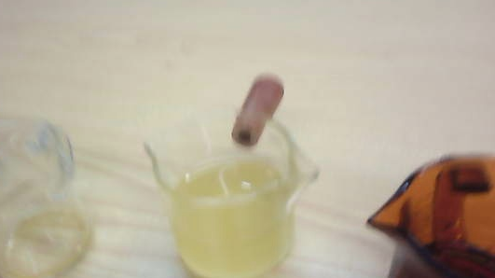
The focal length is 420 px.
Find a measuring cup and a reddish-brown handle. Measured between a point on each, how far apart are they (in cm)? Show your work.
Measuring cup: at (232, 193), depth ≈ 23.6 cm
Reddish-brown handle: at (266, 92), depth ≈ 22.6 cm
Gap across the image ≈ 5.6 cm
Depth gap = 23.6 − 22.6 = 1.0 cm
Straight-line distance = √(gap across the image² + depth gap²) = √(5.6² + 1.0²) = 5.7 cm
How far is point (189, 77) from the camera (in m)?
0.33
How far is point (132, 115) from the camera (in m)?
0.31
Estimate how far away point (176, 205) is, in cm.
22.6
